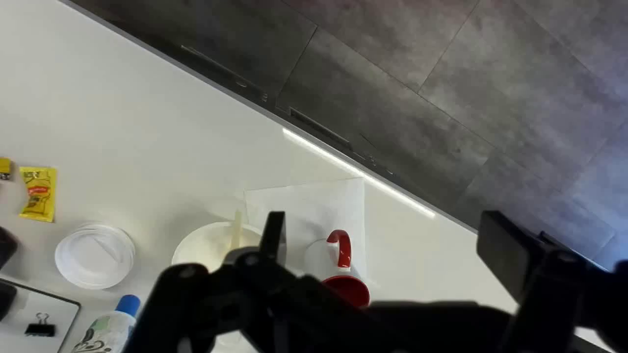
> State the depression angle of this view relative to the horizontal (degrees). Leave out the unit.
67
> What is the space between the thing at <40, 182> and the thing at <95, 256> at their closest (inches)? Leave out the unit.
1
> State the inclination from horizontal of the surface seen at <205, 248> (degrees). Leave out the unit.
29
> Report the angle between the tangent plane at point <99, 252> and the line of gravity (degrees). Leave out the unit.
86
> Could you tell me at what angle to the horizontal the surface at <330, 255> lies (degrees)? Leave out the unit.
84
